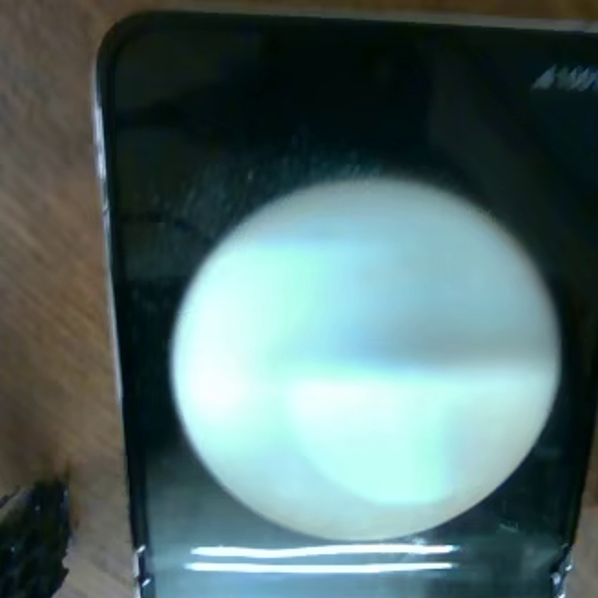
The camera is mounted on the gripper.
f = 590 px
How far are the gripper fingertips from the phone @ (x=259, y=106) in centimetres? About 6.5 cm.
